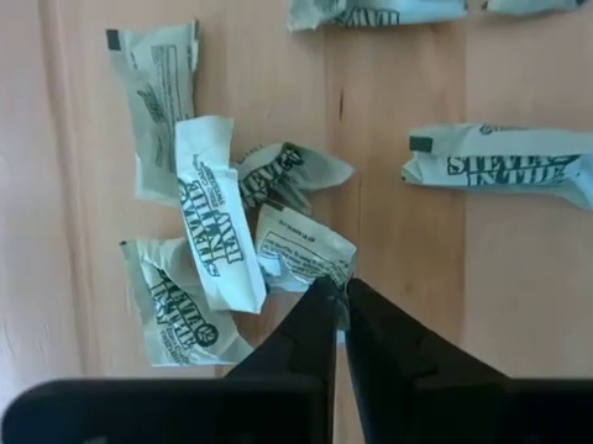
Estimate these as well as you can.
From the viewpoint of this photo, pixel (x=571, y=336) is 0.13 m away.
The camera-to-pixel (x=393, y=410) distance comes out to 0.06 m.
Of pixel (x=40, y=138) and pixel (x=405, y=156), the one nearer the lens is pixel (x=405, y=156).
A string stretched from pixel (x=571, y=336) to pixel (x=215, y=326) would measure 0.12 m.
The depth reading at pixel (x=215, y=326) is 0.14 m.
